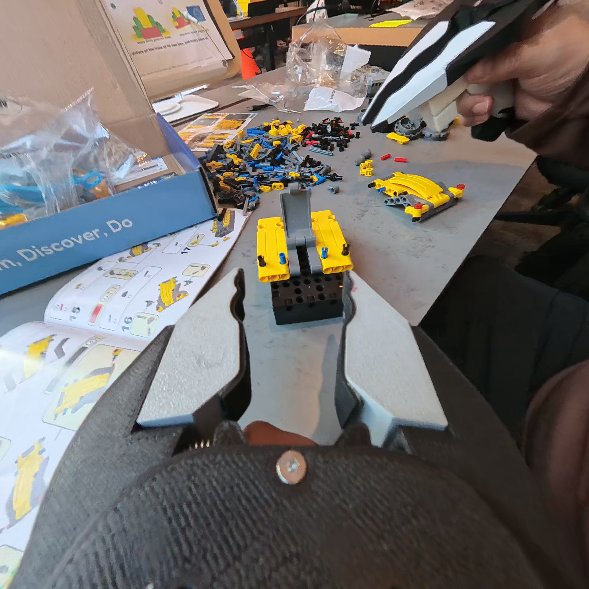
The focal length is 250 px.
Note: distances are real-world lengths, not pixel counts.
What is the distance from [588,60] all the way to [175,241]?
400 millimetres

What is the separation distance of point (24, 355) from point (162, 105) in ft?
2.093

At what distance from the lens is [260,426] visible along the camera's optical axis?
149mm

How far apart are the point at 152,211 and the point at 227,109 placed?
459 mm

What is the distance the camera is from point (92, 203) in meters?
0.219

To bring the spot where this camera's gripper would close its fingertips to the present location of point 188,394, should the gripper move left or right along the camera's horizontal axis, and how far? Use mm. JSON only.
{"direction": "left", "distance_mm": 29}

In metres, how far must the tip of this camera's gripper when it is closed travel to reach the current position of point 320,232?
0.072

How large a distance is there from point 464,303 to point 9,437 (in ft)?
1.367

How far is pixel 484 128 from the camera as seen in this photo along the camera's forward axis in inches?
10.61

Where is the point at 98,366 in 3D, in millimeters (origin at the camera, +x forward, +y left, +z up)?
(162, 129, -47)

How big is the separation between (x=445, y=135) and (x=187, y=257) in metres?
0.407

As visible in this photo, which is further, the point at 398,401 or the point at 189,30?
the point at 189,30

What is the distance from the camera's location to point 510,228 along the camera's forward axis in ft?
3.948

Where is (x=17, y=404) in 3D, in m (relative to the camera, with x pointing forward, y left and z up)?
(0.154, 0.172, -0.068)

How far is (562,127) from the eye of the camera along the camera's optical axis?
23.7cm

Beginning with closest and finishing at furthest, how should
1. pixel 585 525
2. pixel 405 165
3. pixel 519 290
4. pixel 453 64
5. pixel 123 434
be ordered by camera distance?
pixel 123 434 < pixel 585 525 < pixel 453 64 < pixel 519 290 < pixel 405 165

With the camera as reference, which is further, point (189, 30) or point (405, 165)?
point (189, 30)

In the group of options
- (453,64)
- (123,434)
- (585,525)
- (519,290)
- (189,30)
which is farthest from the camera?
(189,30)

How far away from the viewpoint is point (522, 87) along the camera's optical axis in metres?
0.229

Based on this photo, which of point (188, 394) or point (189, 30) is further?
point (189, 30)

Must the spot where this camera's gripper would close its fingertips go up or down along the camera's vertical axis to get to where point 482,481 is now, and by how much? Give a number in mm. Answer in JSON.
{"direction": "down", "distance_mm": 54}

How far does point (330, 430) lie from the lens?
5.76 inches

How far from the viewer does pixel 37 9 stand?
0.314 m

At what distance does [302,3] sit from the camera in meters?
3.441

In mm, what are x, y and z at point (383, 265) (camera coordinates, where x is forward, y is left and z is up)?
(225, -81, 26)

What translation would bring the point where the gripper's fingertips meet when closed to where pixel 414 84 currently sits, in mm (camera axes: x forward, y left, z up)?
(62, -104, 167)

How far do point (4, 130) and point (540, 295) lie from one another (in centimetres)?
55.2
